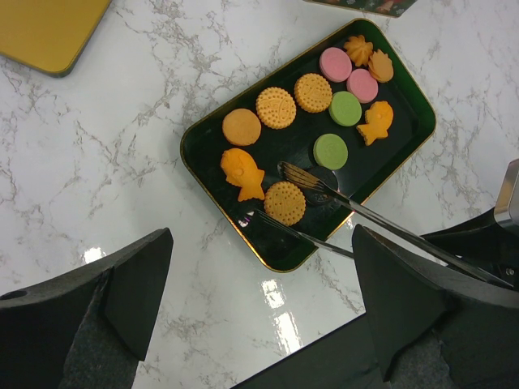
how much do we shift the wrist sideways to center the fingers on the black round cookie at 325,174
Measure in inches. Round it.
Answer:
For the fingers to line up with the black round cookie at 325,174, the hand should shift 3 in right.
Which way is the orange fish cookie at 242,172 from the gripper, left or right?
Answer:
For alignment with the orange fish cookie at 242,172, the direction of travel is left.
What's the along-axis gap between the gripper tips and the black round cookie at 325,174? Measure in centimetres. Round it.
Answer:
Measured along the approach axis, the fingertips are short of the black round cookie at 325,174 by 17 cm.
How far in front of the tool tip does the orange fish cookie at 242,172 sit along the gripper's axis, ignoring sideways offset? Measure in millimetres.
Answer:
The axial distance from the jaws to the orange fish cookie at 242,172 is 148 mm.
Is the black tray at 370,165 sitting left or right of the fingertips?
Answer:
The black tray at 370,165 lies to the gripper's right.
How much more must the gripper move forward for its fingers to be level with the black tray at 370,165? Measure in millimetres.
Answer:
Along the gripper's pointing direction, the black tray at 370,165 lies ahead of the fingertips by 206 mm.
